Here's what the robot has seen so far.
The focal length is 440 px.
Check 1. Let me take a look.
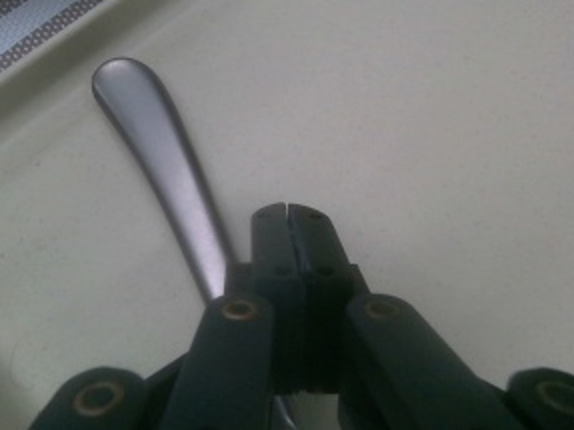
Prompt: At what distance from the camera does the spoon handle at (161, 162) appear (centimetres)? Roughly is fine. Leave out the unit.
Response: 12

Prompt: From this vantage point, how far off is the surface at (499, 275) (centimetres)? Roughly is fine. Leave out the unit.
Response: 12

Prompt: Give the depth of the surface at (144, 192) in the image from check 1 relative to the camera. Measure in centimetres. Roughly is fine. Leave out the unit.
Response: 12

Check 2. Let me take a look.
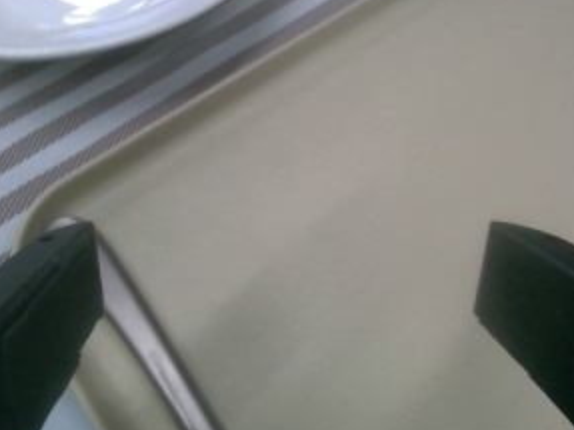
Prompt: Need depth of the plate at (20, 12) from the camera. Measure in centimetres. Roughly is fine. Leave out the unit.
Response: 21

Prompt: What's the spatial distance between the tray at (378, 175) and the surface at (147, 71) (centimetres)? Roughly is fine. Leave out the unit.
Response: 12

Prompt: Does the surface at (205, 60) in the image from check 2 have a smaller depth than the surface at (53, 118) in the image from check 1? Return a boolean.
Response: false

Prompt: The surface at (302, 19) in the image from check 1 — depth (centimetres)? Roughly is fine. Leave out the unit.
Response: 14

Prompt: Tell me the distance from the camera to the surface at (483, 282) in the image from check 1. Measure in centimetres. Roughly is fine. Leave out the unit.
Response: 12

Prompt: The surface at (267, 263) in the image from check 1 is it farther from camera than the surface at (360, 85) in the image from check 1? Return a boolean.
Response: false

